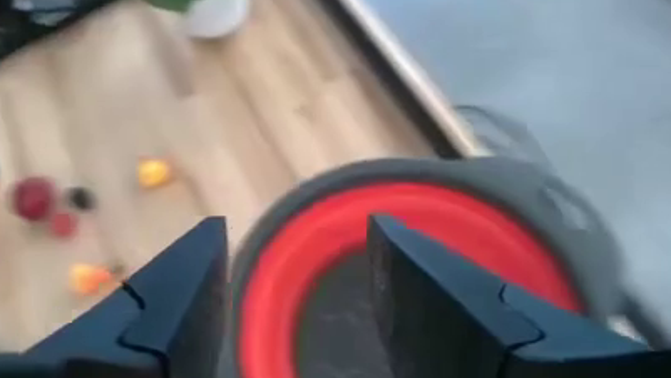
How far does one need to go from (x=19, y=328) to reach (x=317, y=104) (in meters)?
0.394

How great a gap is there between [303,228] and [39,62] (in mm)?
531

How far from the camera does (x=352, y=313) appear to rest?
37.1 centimetres

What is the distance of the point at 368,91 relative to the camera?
609mm

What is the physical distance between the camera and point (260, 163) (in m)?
0.584

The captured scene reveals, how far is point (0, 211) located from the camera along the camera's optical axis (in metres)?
0.583

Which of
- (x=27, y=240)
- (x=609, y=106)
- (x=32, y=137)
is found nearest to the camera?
(x=27, y=240)

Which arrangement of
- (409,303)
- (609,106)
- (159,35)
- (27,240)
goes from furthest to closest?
(609,106)
(159,35)
(27,240)
(409,303)

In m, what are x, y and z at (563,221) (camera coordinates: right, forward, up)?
(0.121, 0.316, -0.017)

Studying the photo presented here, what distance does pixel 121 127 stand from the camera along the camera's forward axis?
615 millimetres

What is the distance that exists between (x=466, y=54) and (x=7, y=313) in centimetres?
139.5

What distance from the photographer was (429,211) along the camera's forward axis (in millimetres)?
346

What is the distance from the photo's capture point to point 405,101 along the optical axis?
1.945ft

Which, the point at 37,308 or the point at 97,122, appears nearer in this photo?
the point at 37,308

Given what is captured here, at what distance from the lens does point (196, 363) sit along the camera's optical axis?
0.077m

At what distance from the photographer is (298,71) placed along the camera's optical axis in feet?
2.057

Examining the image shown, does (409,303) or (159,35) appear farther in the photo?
(159,35)

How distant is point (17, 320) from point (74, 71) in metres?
0.314

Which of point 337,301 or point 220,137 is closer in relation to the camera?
point 337,301

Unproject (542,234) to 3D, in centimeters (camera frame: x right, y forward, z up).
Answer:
(11.3, 32.1, -2.5)

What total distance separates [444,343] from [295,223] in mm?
260

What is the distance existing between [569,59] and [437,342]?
1.674m

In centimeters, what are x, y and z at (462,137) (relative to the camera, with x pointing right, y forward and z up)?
(12.2, 55.6, 5.1)
